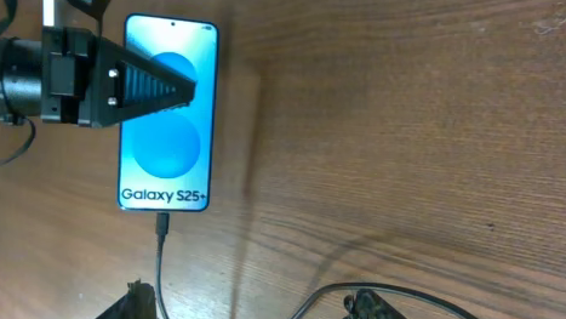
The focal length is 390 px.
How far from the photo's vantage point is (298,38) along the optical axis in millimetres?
327

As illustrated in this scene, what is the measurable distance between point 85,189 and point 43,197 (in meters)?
0.135

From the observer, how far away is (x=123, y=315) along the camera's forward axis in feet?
0.241

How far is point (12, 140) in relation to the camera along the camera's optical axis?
27.09 inches

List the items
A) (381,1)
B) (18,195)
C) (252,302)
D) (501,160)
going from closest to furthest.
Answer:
(501,160) < (381,1) < (252,302) < (18,195)

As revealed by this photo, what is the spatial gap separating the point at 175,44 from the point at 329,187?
168 mm

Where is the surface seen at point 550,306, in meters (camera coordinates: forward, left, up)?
(0.216, -0.142, -0.078)

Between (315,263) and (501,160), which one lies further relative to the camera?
(315,263)

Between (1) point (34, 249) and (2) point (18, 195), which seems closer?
(1) point (34, 249)

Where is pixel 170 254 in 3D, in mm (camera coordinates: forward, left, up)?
(401, 117, -98)

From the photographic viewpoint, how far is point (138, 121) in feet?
1.020

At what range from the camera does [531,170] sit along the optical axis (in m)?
0.226

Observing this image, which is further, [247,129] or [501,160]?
[247,129]

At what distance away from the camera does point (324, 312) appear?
294 millimetres

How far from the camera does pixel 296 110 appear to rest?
1.059 feet

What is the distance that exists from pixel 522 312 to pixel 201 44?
11.21 inches

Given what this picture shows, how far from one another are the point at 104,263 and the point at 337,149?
34.5cm

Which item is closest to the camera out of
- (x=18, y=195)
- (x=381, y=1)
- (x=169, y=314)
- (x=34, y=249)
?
(x=381, y=1)

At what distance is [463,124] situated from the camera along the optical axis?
0.249 metres

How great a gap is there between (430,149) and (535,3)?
0.327 feet

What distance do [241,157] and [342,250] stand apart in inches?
4.85

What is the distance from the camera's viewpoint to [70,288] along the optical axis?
522 mm

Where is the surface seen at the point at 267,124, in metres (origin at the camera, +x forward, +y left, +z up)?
(0.339, 0.014, 0.030)
